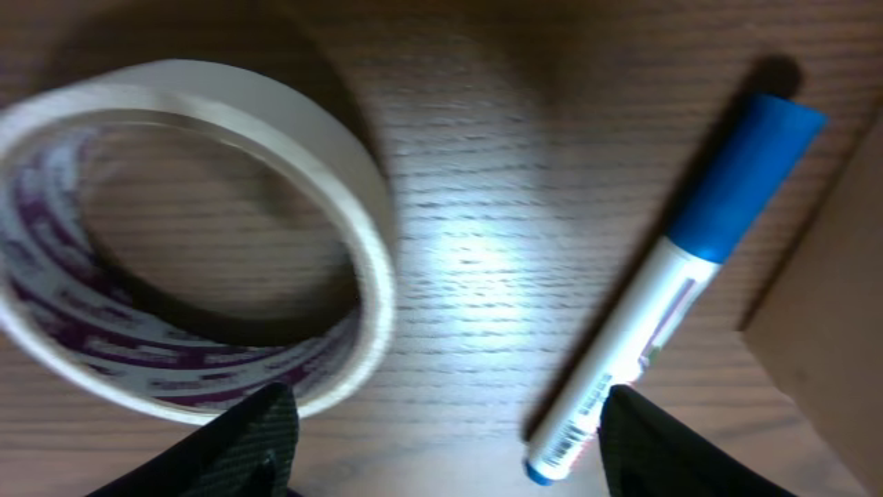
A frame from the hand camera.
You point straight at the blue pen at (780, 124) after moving 3in to the right and 2in up.
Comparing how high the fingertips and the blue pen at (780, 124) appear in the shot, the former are lower.
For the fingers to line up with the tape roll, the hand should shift 3in to the left.
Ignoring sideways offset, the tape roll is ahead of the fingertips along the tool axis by 1in.
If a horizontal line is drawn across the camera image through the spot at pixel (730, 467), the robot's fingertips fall above it.
